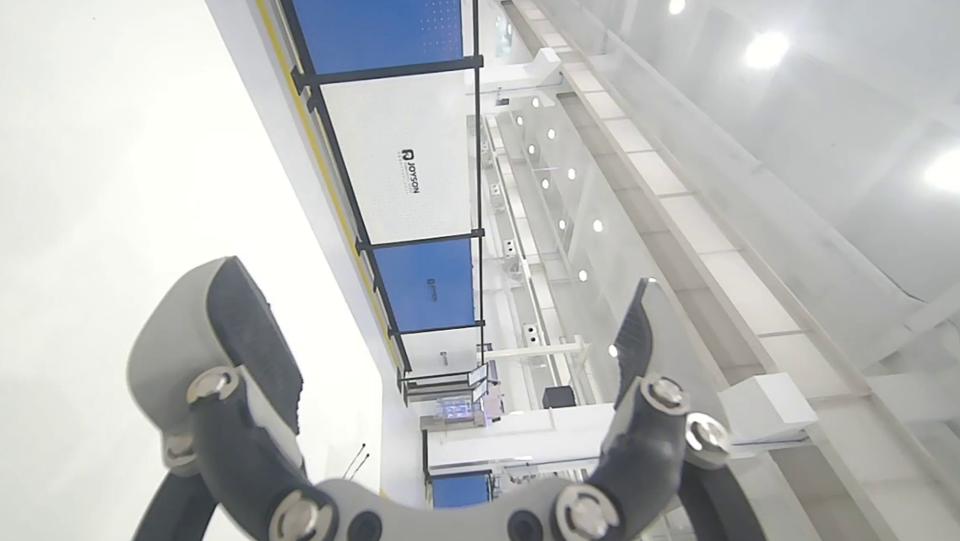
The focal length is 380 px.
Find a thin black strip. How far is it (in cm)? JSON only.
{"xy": [464, 62], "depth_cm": 189.0}
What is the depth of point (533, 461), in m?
4.38
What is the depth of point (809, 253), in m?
3.04
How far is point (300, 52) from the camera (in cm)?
181.8
